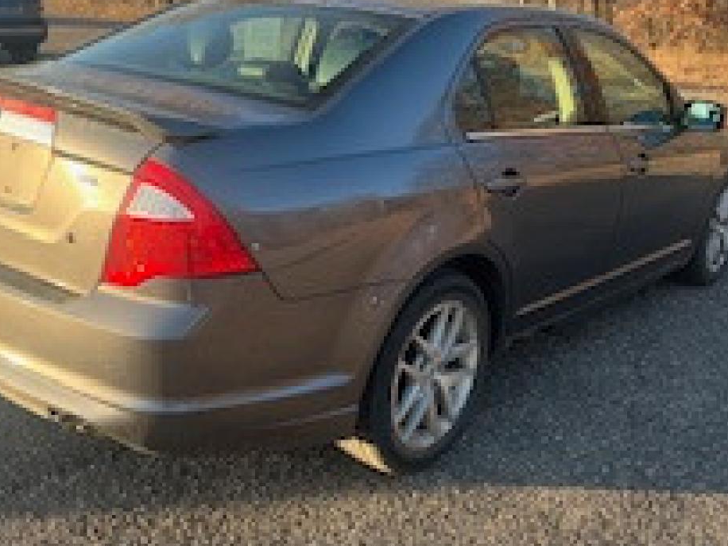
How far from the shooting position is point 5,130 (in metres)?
2.85

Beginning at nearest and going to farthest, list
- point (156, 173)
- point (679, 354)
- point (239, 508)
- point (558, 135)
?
point (156, 173), point (239, 508), point (558, 135), point (679, 354)

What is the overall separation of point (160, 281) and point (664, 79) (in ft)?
11.1

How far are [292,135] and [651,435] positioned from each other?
1.92 meters

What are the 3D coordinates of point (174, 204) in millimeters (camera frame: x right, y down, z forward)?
(-499, -180, 2486)

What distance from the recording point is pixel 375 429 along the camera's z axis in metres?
3.12

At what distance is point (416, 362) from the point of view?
10.8 feet

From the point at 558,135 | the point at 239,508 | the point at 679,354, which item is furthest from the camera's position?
the point at 679,354

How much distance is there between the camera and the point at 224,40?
361 centimetres

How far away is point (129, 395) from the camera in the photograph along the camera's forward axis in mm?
2592

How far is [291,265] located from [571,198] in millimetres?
1611

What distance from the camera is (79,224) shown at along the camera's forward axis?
263cm

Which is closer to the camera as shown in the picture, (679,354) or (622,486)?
(622,486)

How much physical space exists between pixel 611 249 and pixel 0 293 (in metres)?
2.69

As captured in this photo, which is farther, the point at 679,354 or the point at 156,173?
the point at 679,354

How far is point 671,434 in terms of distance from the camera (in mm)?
3749

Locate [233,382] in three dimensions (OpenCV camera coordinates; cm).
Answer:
(-37, 31, 267)

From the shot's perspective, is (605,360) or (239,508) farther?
(605,360)

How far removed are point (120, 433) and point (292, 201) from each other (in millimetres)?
804

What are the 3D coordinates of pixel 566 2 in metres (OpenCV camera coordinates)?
(5.93, -7.93, 27.99)

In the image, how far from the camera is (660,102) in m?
4.81

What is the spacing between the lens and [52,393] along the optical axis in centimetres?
269

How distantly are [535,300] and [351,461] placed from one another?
103cm
